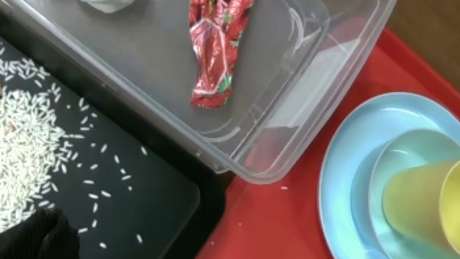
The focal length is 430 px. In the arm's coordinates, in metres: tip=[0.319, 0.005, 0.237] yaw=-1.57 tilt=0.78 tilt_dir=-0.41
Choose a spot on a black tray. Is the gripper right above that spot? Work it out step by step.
Black tray: pixel (170, 209)
Going straight down, the gripper lands at: (155, 197)
Error right in the image ≈ 0.012 m
Error up in the image ≈ -0.008 m
Image right, in the arm's axes = (cos(yaw), sin(yaw)) = (cos(-1.57), sin(-1.57)) = (0.001, -1.000)
Image up, in the arm's axes = (-sin(yaw), cos(yaw)) = (1.000, 0.001)
Move = error right × image right + error up × image up = 0.012 × (0.001, -1.000) + (-0.008) × (1.000, 0.001) = (-0.008, -0.012) m
Goal = tip + move = (0.319, 0.005) + (-0.008, -0.012) = (0.311, -0.007) m
Distance to move = √((-0.008)² + (-0.012)²) = 0.014 m
Lined up (within 0.02 m)? 0.014 < 0.02, so yes
